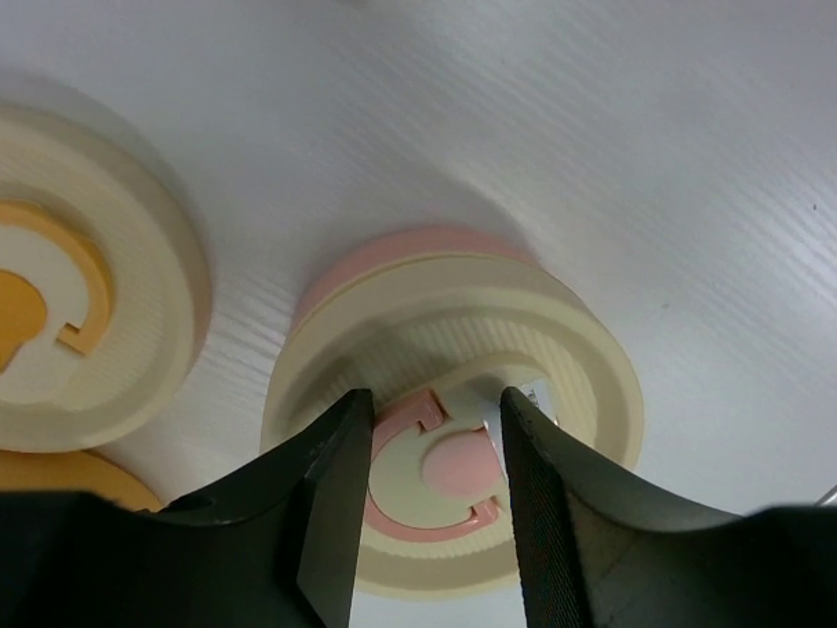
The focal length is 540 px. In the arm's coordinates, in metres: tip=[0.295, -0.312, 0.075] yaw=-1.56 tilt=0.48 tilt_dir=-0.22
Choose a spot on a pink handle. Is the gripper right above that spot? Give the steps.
Pink handle: pixel (417, 410)
Spot straight below the gripper: (432, 401)
Offset right in the image ≈ -0.005 m
Offset up in the image ≈ 0.000 m
Image right, in the arm's axes = (cos(yaw), sin(yaw)) = (cos(-1.56), sin(-1.56)) = (0.011, -1.000)
Image up, in the arm's axes = (-sin(yaw), cos(yaw)) = (1.000, 0.011)
Move = offset right × image right + offset up × image up = -0.005 × (0.011, -1.000) + 0.000 × (1.000, 0.011) = (0.000, 0.005) m
Goal = tip + move = (0.295, -0.312) + (0.000, 0.005) = (0.295, -0.307) m
Distance to move = √(0.000² + 0.005²) = 0.005 m
Lined up (within 0.02 m)? 0.005 < 0.02, so yes
